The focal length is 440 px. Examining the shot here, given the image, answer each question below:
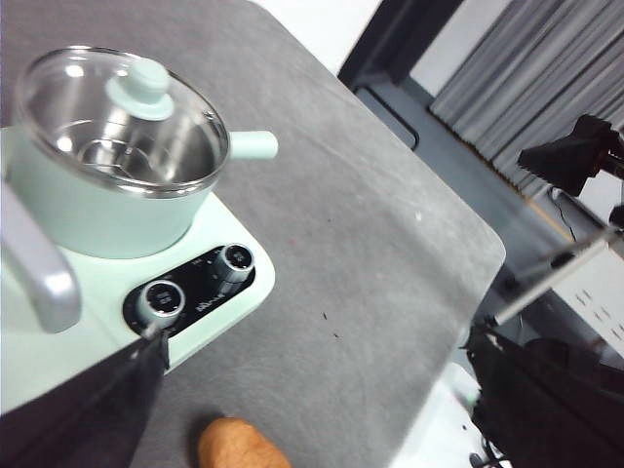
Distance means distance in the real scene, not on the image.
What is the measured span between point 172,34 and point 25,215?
0.560 meters

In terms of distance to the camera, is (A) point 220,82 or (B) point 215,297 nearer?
(B) point 215,297

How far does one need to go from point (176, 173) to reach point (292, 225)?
235mm

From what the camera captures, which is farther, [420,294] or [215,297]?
[420,294]

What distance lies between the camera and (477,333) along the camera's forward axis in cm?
11.7

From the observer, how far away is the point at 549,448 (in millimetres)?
87

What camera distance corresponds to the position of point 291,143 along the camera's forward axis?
71.2 centimetres

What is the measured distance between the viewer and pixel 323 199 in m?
0.665

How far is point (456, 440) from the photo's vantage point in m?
0.509

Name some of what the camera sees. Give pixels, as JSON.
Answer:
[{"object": "pot", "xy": [111, 161]}]

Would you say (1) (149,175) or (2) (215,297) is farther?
(2) (215,297)

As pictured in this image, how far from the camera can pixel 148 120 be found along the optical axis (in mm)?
333

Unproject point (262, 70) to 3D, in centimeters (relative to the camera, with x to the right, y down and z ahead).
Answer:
(-10.4, -30.1, 81.5)

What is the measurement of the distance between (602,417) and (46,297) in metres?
0.277

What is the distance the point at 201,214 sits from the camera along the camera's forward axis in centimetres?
44.2

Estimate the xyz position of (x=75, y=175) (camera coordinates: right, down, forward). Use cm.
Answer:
(-16.3, -4.0, 29.8)

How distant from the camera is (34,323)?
0.904 feet

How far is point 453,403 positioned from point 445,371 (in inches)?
1.60
